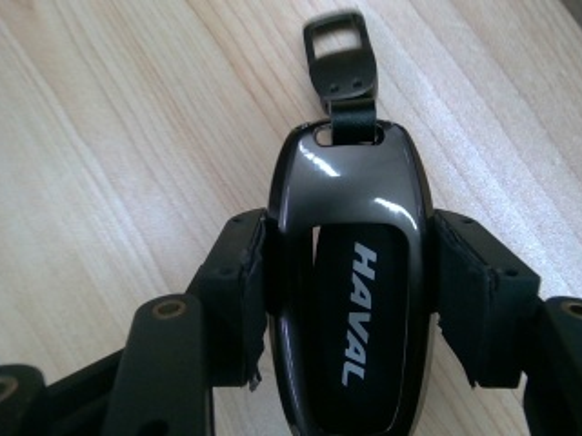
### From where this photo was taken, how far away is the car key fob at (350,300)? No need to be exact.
About 82 millimeters.

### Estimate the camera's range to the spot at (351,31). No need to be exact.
About 137 millimeters.

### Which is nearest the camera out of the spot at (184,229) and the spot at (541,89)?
The spot at (541,89), it seems.

